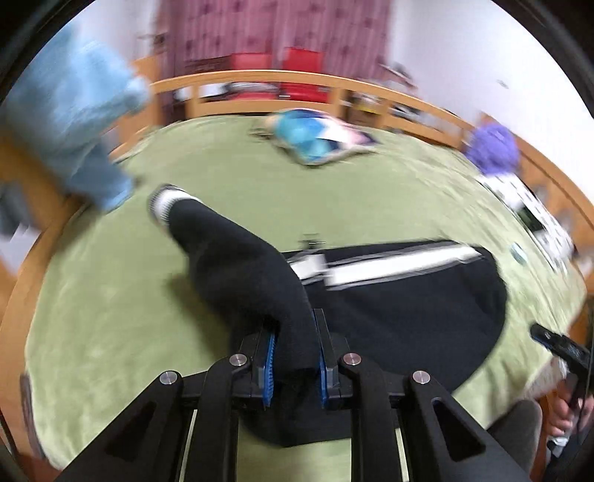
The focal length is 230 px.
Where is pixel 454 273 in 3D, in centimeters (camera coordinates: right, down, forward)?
(29.6, 2.8, 34.3)

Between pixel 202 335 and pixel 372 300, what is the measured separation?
23.4 cm

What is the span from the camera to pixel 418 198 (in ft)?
1.912

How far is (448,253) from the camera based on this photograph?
371 millimetres

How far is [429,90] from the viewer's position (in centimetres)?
143.9

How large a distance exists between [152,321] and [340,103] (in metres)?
1.123

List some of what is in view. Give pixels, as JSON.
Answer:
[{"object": "white-banded cuff", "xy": [163, 202]}]

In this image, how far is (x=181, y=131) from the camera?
0.753m

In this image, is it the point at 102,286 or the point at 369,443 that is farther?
the point at 102,286

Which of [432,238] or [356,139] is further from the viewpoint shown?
[356,139]

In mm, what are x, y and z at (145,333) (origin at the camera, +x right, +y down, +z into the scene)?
(-200, 103, 250)

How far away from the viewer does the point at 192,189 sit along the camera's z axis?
19.18 inches

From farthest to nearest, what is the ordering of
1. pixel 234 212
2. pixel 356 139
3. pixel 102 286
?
pixel 356 139 > pixel 234 212 > pixel 102 286

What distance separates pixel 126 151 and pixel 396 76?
226.7 cm

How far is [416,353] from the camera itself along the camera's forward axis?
0.258m

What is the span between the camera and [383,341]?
0.270m

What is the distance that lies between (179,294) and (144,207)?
0.274 meters

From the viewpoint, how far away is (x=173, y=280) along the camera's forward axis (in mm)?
317
